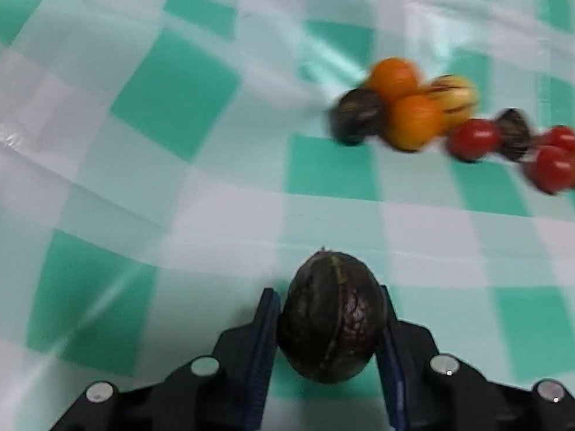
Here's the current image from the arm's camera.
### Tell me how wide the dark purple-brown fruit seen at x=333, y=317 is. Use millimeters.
30 mm

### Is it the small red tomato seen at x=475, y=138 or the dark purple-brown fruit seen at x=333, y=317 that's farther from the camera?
The small red tomato

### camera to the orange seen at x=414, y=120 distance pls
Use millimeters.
226 mm

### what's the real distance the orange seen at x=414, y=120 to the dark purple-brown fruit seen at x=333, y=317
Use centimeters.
16.7 cm

